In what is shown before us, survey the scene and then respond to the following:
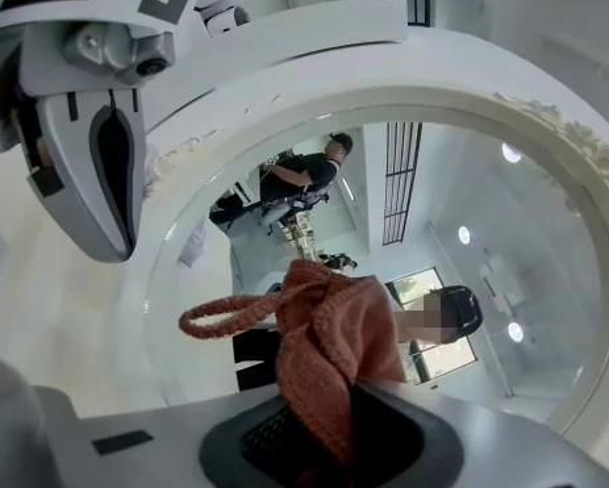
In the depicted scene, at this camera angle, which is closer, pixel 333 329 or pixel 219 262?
pixel 333 329

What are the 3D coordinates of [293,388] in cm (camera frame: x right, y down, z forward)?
(-0.6, 5.7, 6.8)

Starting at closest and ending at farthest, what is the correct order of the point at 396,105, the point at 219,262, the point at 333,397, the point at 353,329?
the point at 333,397
the point at 353,329
the point at 396,105
the point at 219,262

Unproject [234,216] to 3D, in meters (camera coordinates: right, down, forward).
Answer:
(-0.746, -0.301, 2.143)

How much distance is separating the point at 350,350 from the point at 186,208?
0.29 metres

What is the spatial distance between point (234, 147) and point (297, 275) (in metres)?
0.26

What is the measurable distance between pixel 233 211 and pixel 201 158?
6.201 ft

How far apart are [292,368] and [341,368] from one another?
22mm

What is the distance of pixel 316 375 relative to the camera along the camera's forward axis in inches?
2.85

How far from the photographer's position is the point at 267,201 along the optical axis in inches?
75.69

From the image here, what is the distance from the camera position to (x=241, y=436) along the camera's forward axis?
0.04 meters

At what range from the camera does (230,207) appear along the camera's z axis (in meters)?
2.04

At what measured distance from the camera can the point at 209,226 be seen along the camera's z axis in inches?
27.53

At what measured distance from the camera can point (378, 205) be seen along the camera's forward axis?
16.707 feet

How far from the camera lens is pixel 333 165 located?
176.2 centimetres

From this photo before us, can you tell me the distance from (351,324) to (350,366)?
0.067 ft

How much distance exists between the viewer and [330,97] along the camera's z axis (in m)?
0.28

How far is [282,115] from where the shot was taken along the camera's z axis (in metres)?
0.29

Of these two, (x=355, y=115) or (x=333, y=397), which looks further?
(x=355, y=115)

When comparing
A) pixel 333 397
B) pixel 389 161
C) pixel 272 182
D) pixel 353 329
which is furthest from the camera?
pixel 389 161

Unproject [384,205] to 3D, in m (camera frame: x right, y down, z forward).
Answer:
(2.141, -1.082, 5.120)

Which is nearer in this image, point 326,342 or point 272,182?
point 326,342

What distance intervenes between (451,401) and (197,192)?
1.129 ft
